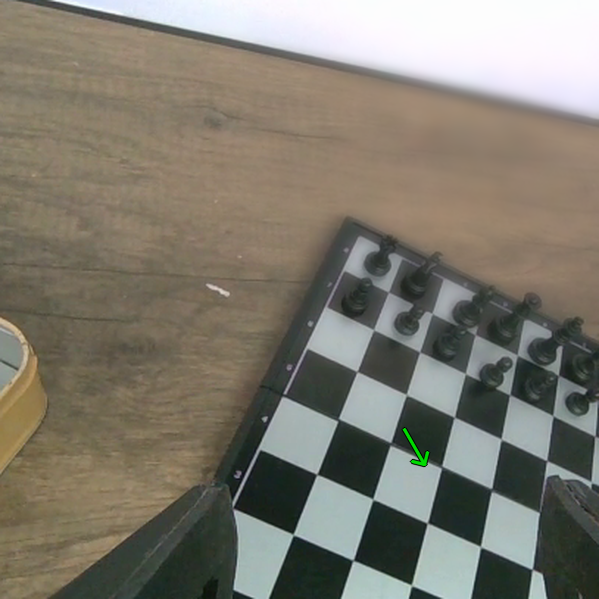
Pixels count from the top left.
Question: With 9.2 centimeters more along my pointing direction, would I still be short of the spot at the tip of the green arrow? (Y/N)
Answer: Y

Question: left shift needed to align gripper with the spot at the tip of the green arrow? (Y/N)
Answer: N

